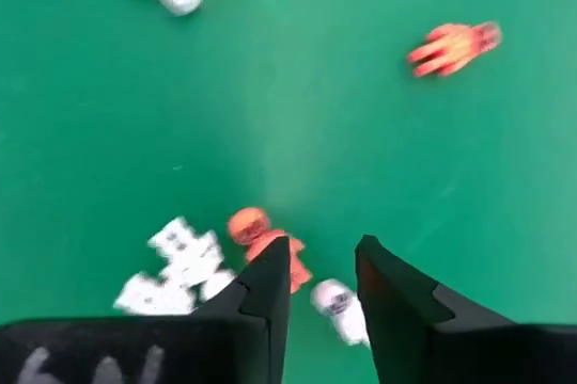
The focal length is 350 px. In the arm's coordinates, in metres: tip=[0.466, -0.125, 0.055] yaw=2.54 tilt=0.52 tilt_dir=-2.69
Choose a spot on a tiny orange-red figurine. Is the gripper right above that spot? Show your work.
Tiny orange-red figurine: pixel (255, 232)
Where the gripper would land: (297, 244)
Error right in the image ~ -0.017 m
Error up in the image ~ 0.005 m
Image right, in the arm's axes = (cos(yaw), sin(yaw)) = (cos(2.54), sin(2.54)) = (-0.824, 0.566)
Image up, in the arm's axes = (-sin(yaw), cos(yaw)) = (-0.566, -0.824)
Move = error right * image right + error up * image up = -0.017 * (-0.824, 0.566) + 0.005 * (-0.566, -0.824) = (0.011, -0.014) m
New position = tip + move = (0.466, -0.125) + (0.011, -0.014) = (0.477, -0.139) m
Length of the move = sqrt(0.011**2 + (-0.014)**2) = 0.018 m
Lined up (within 0.02 m)? 0.018 < 0.02, so yes
